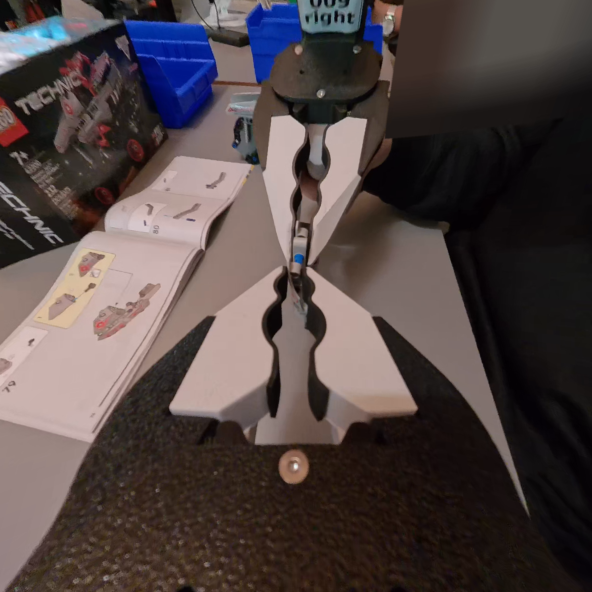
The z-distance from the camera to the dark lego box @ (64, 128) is 26.2 centimeters.
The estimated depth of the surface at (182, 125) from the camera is 45.5 centimeters.
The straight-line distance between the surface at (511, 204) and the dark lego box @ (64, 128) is 48.2 centimeters.
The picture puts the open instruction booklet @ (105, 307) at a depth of 24.2 centimeters.
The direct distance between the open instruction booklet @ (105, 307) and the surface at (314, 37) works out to 28.3 centimeters.
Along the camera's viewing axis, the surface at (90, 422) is 18.6 centimeters out.
